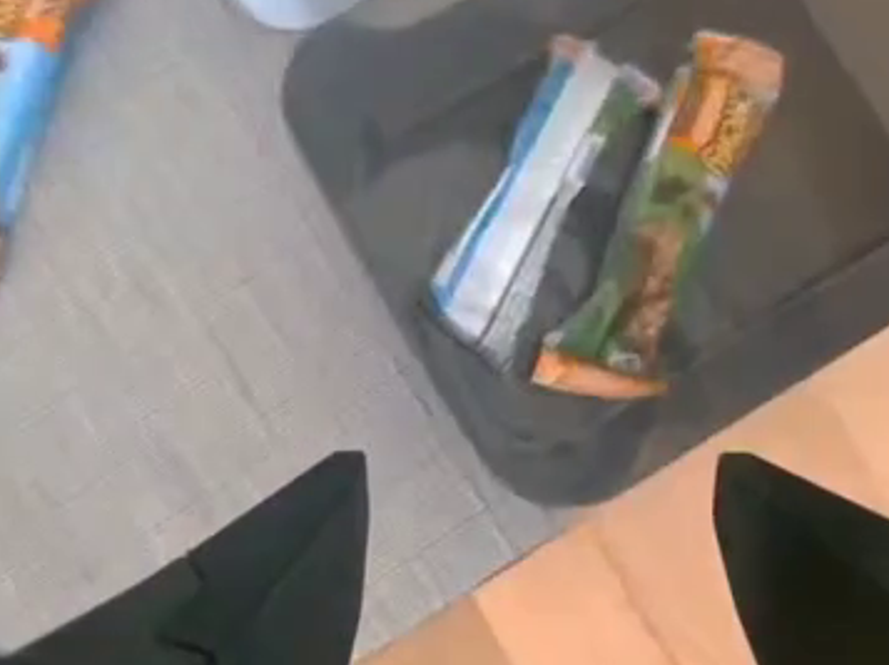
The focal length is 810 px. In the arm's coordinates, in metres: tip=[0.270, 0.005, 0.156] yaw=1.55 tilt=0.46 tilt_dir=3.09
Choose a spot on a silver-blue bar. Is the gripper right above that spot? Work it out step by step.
Silver-blue bar: at (514, 193)
Going straight down, the gripper lands at: (474, 471)
Offset right in the picture ≈ 0.011 m
Offset up in the picture ≈ 0.089 m
Picture right, in the arm's axes = (cos(yaw), sin(yaw)) = (cos(1.55), sin(1.55)) = (0.021, 1.000)
Picture up, in the arm's axes = (-sin(yaw), cos(yaw)) = (-1.000, 0.021)
Move = offset right × picture right + offset up × picture up = 0.011 × (0.021, 1.000) + 0.089 × (-1.000, 0.021) = (-0.089, 0.013) m
Goal = tip + move = (0.270, 0.005) + (-0.089, 0.013) = (0.181, 0.018) m
Distance to move = √((-0.089)² + 0.013²) = 0.090 m
Lined up (within 0.02 m)? 0.090 ≥ 0.02, so no
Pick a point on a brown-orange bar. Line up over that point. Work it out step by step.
Brown-orange bar: at (668, 202)
Going straight down, the gripper lands at: (474, 471)
Offset right in the picture ≈ 0.061 m
Offset up in the picture ≈ 0.086 m
Picture right, in the arm's axes = (cos(yaw), sin(yaw)) = (cos(1.55), sin(1.55)) = (0.021, 1.000)
Picture up, in the arm's axes = (-sin(yaw), cos(yaw)) = (-1.000, 0.021)
Move = offset right × picture right + offset up × picture up = 0.061 × (0.021, 1.000) + 0.086 × (-1.000, 0.021) = (-0.085, 0.063) m
Goal = tip + move = (0.270, 0.005) + (-0.085, 0.063) = (0.185, 0.068) m
Distance to move = √((-0.085)² + 0.063²) = 0.106 m
Lined up before the move (within 0.02 m)? 0.106 ≥ 0.02, so no
